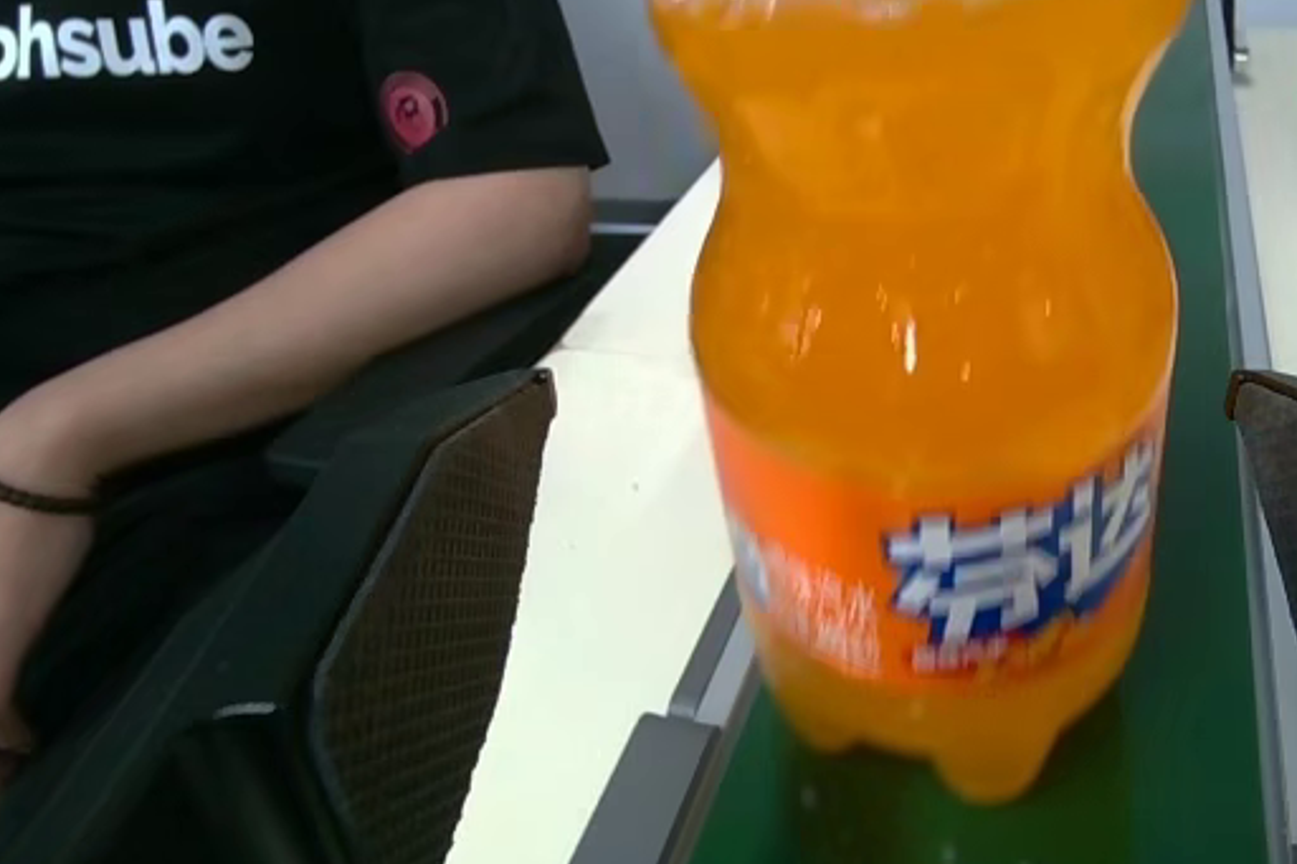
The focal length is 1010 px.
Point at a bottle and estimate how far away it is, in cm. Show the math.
Location: (933, 561)
Opposite edges: (711, 234), (1168, 263)
Span in pixels = √((1168 - 711)² + (263 - 234)²) = 458 px
Actual span ≈ 5.7 cm
Depth = focal length × actual span / span in pixels = 1010 × 5.7 / 458 = 12.6 cm
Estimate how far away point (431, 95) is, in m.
0.571
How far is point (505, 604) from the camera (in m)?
0.087
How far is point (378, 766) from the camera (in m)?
0.063
